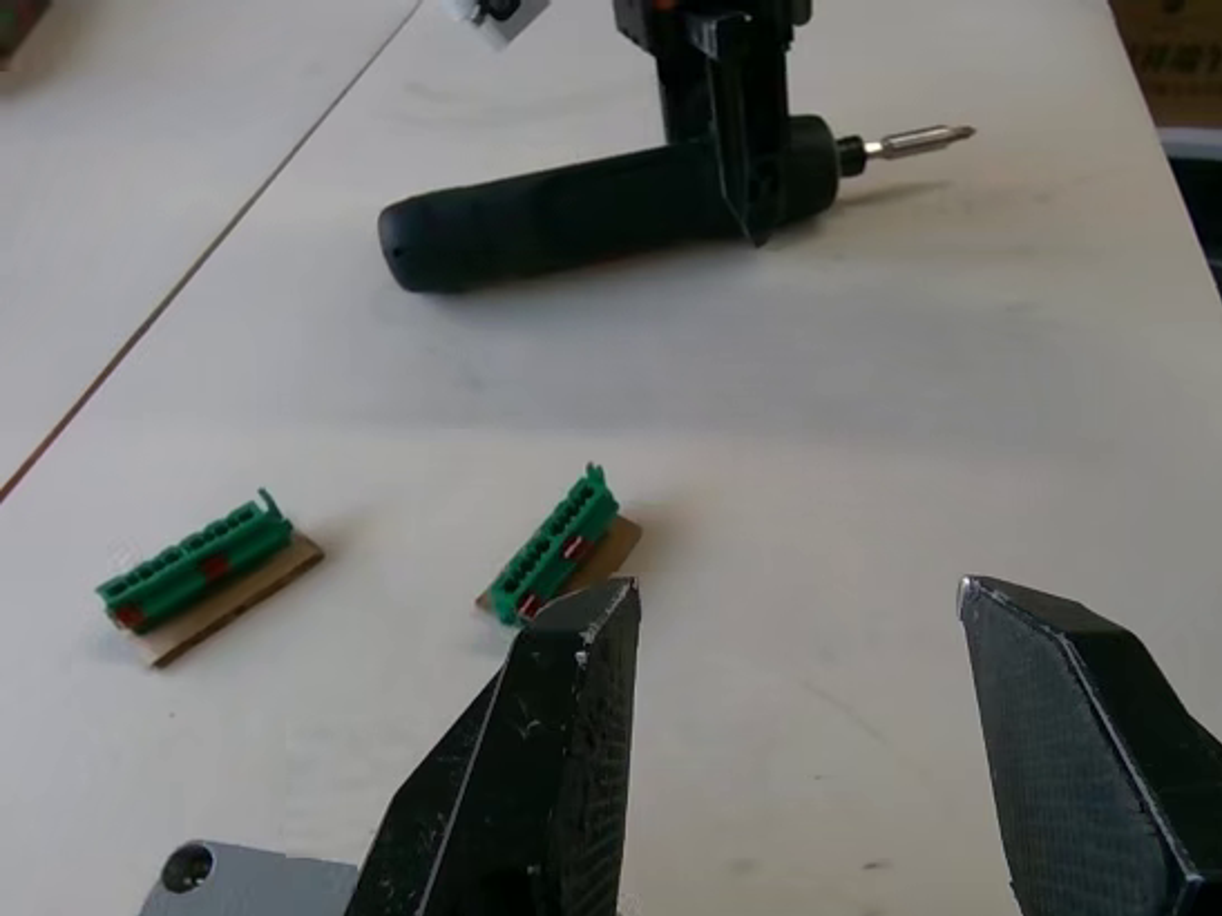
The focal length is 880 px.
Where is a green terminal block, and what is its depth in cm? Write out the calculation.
Location: (240, 541)
Edge pixels: (183, 541), (212, 589)
Size in pixels = √((212 - 183)² + (589 - 541)²) = 56 px
Actual size ≈ 1.5 cm
Depth = focal length × actual size / size in pixels = 880 × 1.5 / 56 = 23.6 cm
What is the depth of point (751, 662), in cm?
22.3
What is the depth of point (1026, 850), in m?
0.082
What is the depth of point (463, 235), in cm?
30.5
